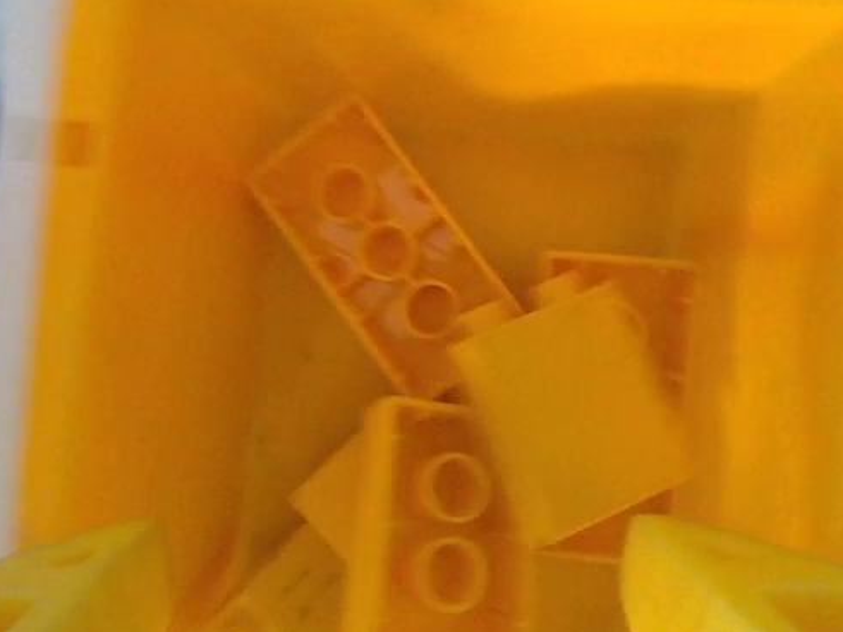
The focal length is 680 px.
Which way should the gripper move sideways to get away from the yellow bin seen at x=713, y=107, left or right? Left
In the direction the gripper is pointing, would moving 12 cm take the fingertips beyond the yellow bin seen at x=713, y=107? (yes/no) Yes
